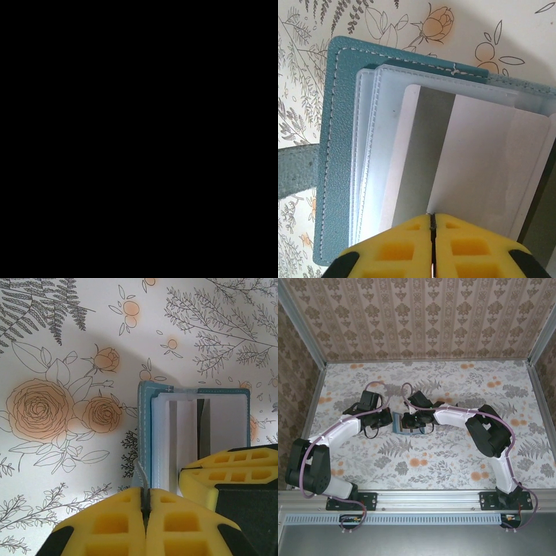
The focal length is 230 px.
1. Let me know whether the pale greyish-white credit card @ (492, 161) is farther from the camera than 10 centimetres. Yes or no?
No
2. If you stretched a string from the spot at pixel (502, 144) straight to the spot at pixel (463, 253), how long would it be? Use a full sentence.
Going straight from the spot at pixel (502, 144) to the spot at pixel (463, 253) covers 3.8 centimetres.
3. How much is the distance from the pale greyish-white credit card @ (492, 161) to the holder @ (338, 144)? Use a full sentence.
Measured point to point, the pale greyish-white credit card @ (492, 161) and the holder @ (338, 144) are 5.8 centimetres apart.
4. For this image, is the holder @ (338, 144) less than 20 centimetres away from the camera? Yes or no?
Yes
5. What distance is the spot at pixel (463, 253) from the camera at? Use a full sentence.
Judging by eye, the spot at pixel (463, 253) is 7.1 centimetres from the camera.
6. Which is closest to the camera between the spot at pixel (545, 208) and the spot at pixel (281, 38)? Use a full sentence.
Depth-wise, of the spot at pixel (545, 208) and the spot at pixel (281, 38), the nearer is the spot at pixel (545, 208).
